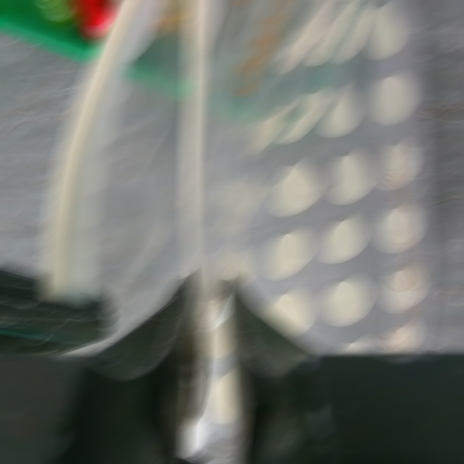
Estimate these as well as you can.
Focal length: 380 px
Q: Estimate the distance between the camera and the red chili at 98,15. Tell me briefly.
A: Somewhere near 12.8 in.
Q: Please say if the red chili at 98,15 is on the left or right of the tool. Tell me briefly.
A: From what I can see, left.
